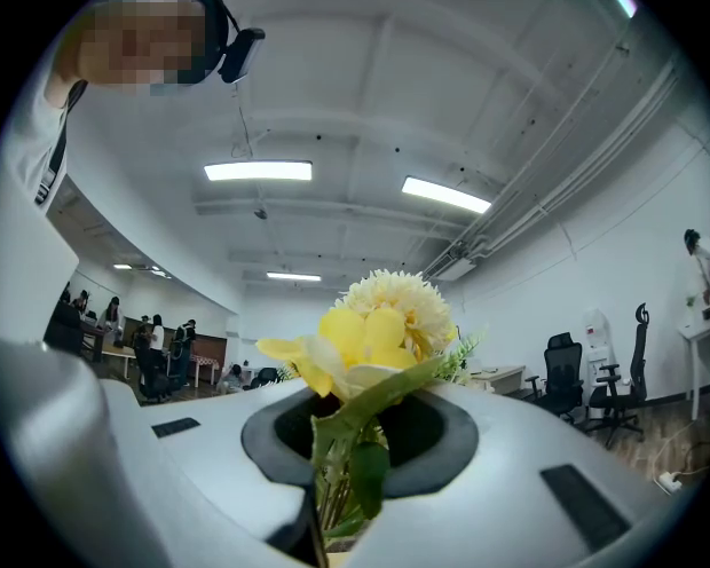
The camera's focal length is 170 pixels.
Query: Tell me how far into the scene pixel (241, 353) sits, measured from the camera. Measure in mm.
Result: Depth: 4821 mm.
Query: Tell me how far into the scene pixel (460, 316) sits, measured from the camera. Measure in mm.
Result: Depth: 4251 mm.
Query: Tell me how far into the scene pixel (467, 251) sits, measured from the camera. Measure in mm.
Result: Depth: 3370 mm.
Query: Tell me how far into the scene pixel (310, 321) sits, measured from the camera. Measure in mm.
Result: Depth: 5519 mm.
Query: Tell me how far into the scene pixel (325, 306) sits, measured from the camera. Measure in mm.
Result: Depth: 5760 mm.
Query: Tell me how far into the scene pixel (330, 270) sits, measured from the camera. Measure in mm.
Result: Depth: 5256 mm.
